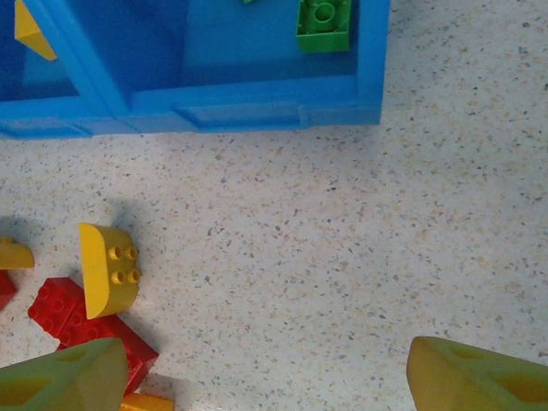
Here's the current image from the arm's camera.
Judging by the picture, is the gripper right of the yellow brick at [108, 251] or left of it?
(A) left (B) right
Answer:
(B)
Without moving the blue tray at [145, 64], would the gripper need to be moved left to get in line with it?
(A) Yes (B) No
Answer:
(A)
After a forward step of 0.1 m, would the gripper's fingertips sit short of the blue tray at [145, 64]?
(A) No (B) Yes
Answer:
(B)
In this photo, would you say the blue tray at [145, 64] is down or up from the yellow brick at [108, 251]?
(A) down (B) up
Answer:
(B)
